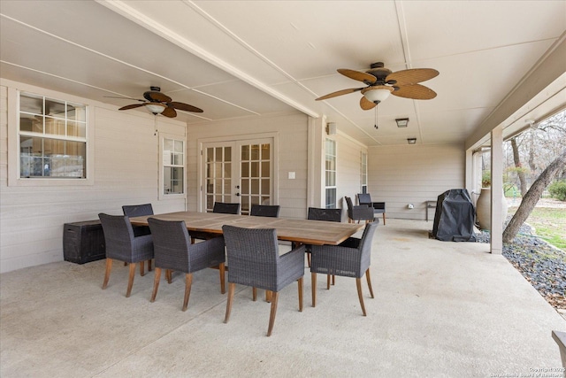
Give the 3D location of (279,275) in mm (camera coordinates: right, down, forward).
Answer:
(-31, 681, 2311)

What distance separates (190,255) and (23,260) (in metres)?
2.94

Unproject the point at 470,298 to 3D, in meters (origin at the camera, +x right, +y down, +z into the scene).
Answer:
(1.89, 1.11, 2.98)

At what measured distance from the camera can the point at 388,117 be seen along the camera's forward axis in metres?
5.48

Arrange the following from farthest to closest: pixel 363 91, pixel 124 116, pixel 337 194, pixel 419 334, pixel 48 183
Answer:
pixel 337 194 → pixel 124 116 → pixel 48 183 → pixel 363 91 → pixel 419 334

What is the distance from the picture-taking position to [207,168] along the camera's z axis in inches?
249

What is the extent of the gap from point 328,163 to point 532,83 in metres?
3.36

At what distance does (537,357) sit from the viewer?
78.5 inches

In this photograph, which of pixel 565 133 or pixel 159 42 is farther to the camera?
pixel 565 133

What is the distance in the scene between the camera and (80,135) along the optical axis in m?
4.57

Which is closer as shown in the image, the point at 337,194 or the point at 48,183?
the point at 48,183

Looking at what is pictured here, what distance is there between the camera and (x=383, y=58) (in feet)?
9.38

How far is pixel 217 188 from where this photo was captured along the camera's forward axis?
6.23m

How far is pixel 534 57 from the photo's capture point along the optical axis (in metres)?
2.80

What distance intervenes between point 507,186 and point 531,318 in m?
5.24

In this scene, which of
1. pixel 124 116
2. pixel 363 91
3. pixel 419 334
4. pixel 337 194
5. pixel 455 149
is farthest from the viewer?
pixel 455 149

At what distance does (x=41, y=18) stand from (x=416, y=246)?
5794mm

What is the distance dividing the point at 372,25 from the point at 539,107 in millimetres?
2799

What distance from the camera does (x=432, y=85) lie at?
3.68 metres

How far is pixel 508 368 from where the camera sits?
187cm

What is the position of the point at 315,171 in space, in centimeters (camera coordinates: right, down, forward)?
(57, -31, 520)

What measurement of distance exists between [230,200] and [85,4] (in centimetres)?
430

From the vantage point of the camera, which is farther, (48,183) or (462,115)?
(462,115)
